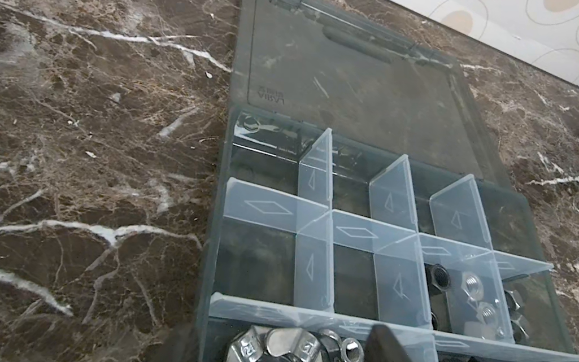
**Question:** Tell me the distance from the viewpoint to point [504, 40].
Options: 24 inches | 38 inches
**Answer:** 24 inches

**Question:** Quick one: depth of point [262, 317]?
Options: 15 inches | 10 inches | 35 inches | 23 inches
**Answer:** 10 inches

**Question:** From where this photo was taken, how far away is point [435, 94]?
Options: 5 inches | 3 inches | 19 inches | 10 inches
**Answer:** 19 inches

**Question:** Find the real distance, not the image one, between the silver wing nuts @ [284, 341] and point [288, 221].
Options: 6 inches | 4 inches | 3 inches
**Answer:** 3 inches

**Question:** Which one is deeper in the image, the silver wing nuts @ [284, 341] or point [146, 37]?
Options: the silver wing nuts @ [284, 341] | point [146, 37]
**Answer:** point [146, 37]

**Question:** Which is nearest the camera out of point [501, 165] and point [288, 221]?
Options: point [288, 221] | point [501, 165]
**Answer:** point [288, 221]

